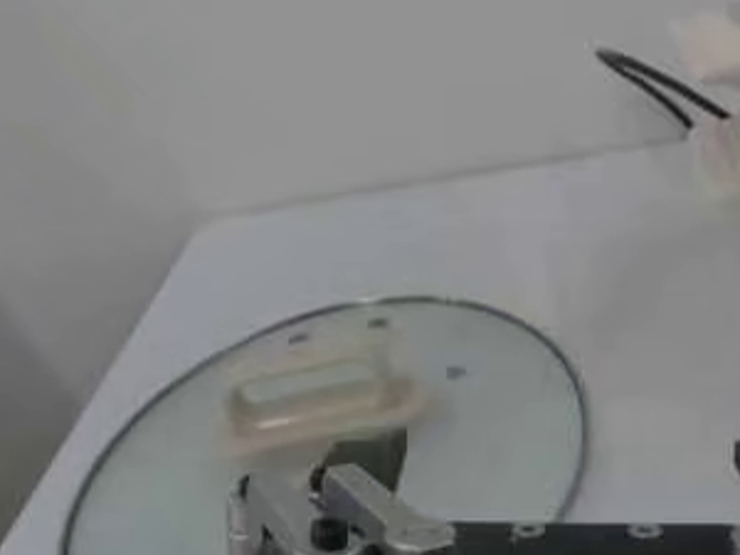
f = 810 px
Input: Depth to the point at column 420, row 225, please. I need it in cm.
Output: 66.9 centimeters.
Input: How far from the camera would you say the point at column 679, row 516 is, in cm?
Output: Estimated at 36.3 centimeters.
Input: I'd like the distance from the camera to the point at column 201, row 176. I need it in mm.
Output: 752 millimeters, roughly.
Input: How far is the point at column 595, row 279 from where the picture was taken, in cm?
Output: 54.5 centimeters from the camera.
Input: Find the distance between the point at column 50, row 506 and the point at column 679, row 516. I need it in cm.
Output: The distance is about 34.5 centimeters.
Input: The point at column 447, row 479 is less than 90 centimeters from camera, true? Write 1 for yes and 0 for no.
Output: 1
